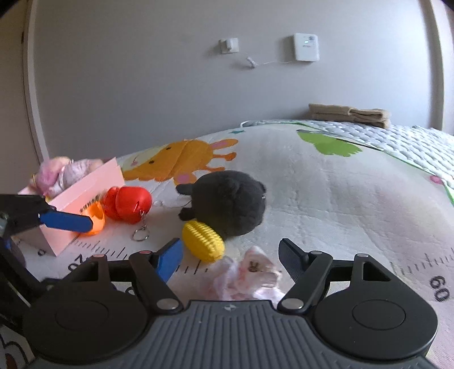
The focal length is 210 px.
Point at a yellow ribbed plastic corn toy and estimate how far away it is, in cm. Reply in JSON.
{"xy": [202, 241], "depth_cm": 18.9}
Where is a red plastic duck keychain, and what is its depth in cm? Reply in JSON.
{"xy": [127, 204], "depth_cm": 25.1}
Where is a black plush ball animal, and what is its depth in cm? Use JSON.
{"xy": [227, 206], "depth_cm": 19.9}
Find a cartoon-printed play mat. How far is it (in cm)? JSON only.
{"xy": [340, 199], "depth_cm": 25.2}
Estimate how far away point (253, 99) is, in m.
1.028
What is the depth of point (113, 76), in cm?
97.1
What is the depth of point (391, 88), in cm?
89.4
